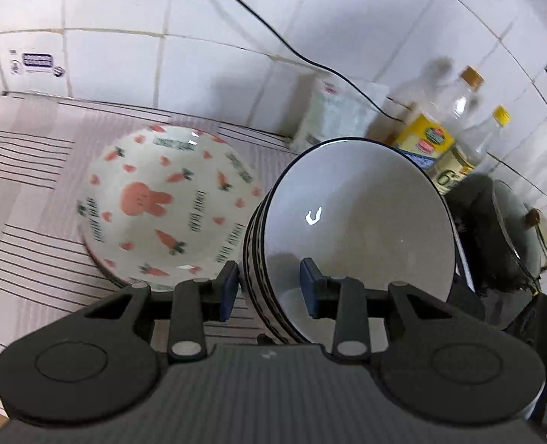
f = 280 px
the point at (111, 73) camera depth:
31 centimetres
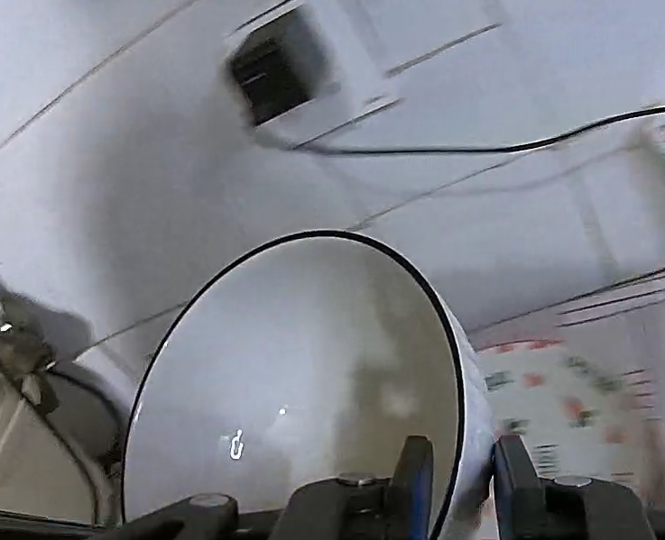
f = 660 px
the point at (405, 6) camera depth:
39 centimetres
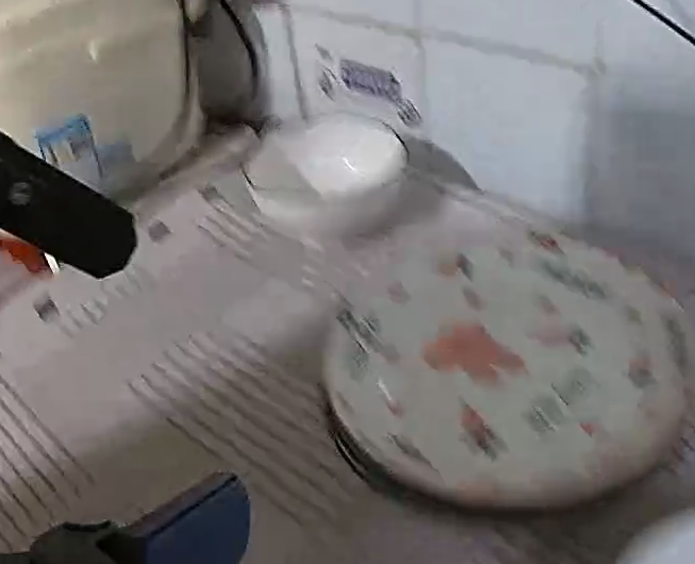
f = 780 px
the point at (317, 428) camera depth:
45 centimetres
